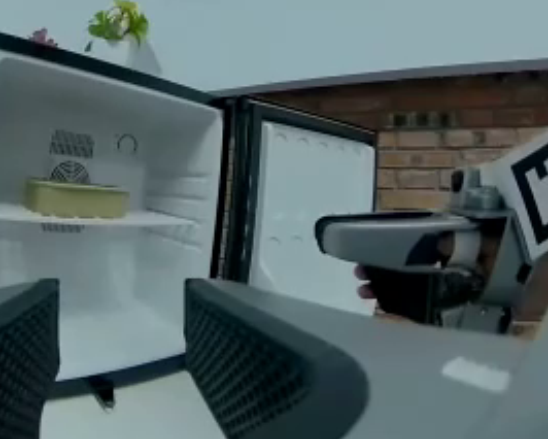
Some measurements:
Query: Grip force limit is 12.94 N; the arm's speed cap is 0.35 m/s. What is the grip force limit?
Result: 12.94 N
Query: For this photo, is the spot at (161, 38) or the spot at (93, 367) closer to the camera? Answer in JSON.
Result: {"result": "spot at (93, 367)"}
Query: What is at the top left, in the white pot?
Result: A green leafy plant
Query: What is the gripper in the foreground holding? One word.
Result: Nothing
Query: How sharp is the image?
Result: The image is somewhat soft and blurry.
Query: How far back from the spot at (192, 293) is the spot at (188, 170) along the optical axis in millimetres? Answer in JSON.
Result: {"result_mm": 438}
